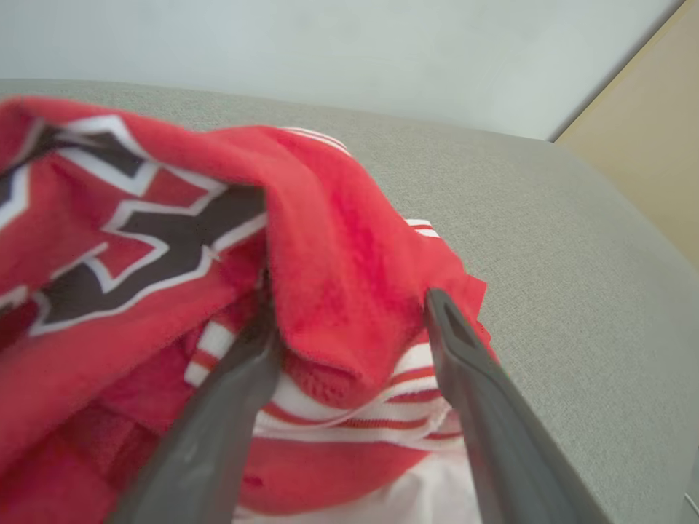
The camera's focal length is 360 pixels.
Input: Is it the spot at pixel (x=245, y=76) or the spot at pixel (x=141, y=33) that's closer to the camera?
a: the spot at pixel (x=141, y=33) b: the spot at pixel (x=245, y=76)
Output: a: the spot at pixel (x=141, y=33)
Input: What is the depth value of the spot at pixel (x=65, y=28)?
a: 333mm b: 222mm
Output: a: 333mm
Input: Which of these two is further from the camera: the spot at pixel (x=282, y=74), the spot at pixel (x=86, y=54)?
a: the spot at pixel (x=86, y=54) b: the spot at pixel (x=282, y=74)
Output: b: the spot at pixel (x=282, y=74)
Input: Could you estimate how far the spot at pixel (x=338, y=22) is from the camera?
a: 431mm b: 301mm
Output: a: 431mm
Input: Estimate depth: the spot at pixel (x=215, y=21).
a: 614mm b: 382mm
Output: b: 382mm
Input: What is the Euclidean distance between the spot at pixel (x=65, y=28) and the spot at pixel (x=215, y=21)?
a: 65mm b: 31mm c: 132mm
Output: c: 132mm
